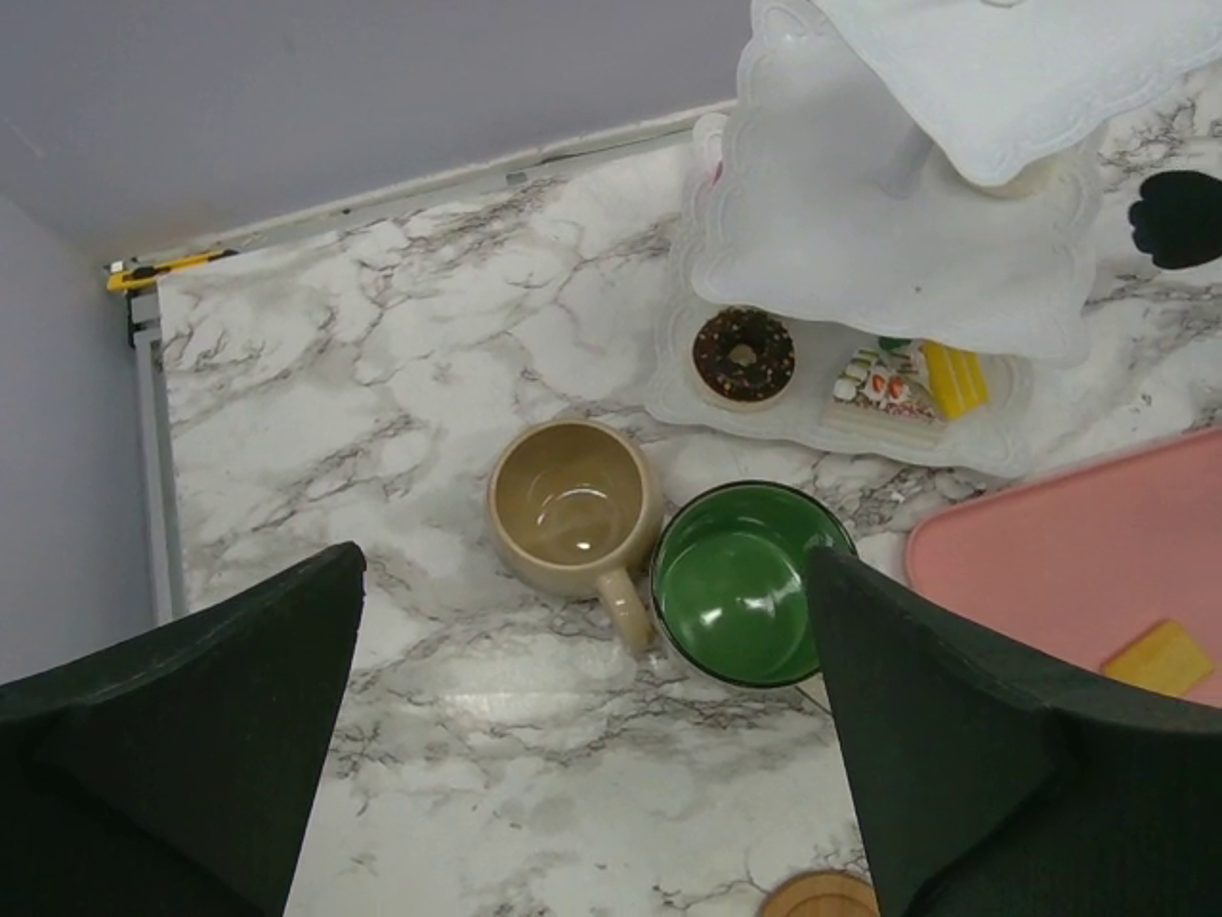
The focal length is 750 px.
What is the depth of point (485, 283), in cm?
53.9
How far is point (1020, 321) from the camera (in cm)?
37.3
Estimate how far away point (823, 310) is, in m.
0.376
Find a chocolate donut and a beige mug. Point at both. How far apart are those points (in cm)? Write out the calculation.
Chocolate donut: at (739, 348), depth ≈ 49.6 cm
Beige mug: at (575, 495), depth ≈ 47.1 cm
Offset across the image ≈ 14.4 cm
Depth offset = 49.6 − 47.1 = 2.5 cm
Straight-line distance = √(offset across the image² + depth offset²) = √(14.4² + 2.5²) = 14.6 cm
